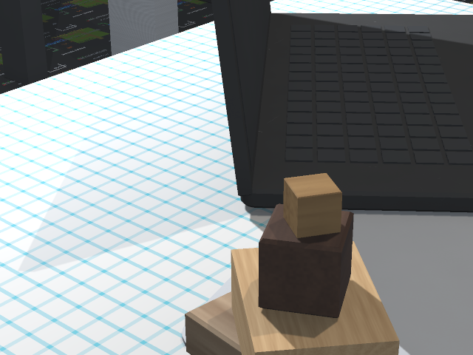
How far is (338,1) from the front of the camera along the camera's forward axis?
92.7 cm

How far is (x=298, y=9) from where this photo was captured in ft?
2.967

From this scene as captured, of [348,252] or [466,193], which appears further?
[466,193]

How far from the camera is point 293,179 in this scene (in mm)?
363

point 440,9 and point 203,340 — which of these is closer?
point 203,340

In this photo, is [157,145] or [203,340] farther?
[157,145]

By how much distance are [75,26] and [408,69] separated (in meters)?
2.589

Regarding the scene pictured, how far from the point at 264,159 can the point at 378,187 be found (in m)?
0.073

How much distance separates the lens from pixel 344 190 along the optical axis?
0.545 meters

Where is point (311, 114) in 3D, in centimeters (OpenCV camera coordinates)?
(4.9, -4.1, 64.1)

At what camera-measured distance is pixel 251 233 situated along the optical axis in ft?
1.745

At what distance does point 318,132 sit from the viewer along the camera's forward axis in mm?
616

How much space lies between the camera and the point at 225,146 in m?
0.633

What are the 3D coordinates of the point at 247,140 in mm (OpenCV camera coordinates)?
(6, -20, 543)

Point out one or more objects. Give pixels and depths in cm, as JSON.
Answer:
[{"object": "block", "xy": [312, 205], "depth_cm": 35.3}]

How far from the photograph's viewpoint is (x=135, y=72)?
0.760 metres

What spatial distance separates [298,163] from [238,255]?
17.9 cm

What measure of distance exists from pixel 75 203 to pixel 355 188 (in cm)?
15.9
